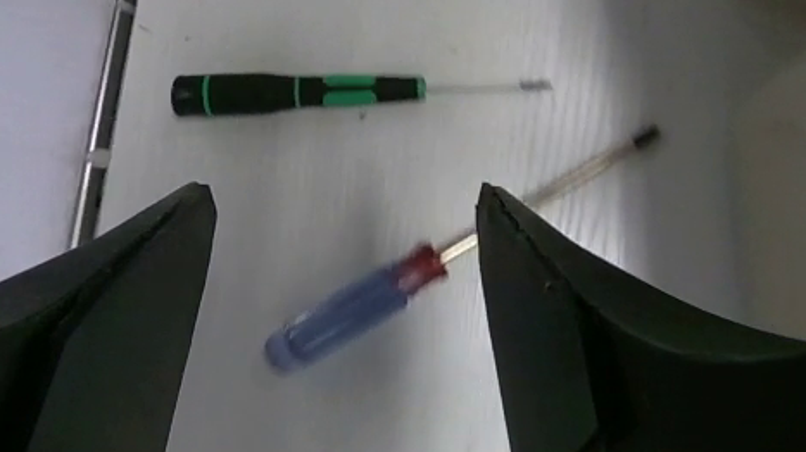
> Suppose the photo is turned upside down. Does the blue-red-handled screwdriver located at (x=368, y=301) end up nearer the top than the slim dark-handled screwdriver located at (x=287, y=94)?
Yes.
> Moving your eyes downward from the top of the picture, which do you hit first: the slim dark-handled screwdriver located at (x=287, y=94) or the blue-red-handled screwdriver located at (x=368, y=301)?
The slim dark-handled screwdriver.
